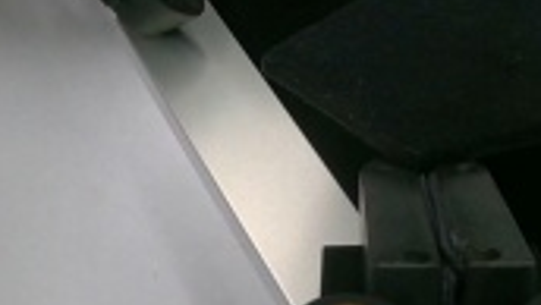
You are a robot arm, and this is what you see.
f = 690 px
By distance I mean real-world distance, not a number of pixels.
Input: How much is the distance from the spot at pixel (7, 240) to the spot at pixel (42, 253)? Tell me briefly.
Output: About 0.5 inches, straight-line.
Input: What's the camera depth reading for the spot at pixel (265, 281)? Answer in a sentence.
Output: Its depth is about 7.4 inches.
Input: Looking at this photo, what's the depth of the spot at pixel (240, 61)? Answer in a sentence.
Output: I'd say 8.7 inches.
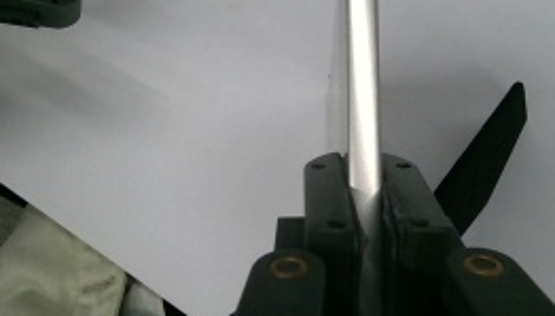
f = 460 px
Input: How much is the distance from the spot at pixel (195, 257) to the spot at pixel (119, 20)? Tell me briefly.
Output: About 6.2 inches, straight-line.
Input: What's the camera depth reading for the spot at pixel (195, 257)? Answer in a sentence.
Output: Its depth is about 10.4 inches.
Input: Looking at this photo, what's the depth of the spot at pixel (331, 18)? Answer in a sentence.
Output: I'd say 10.0 inches.
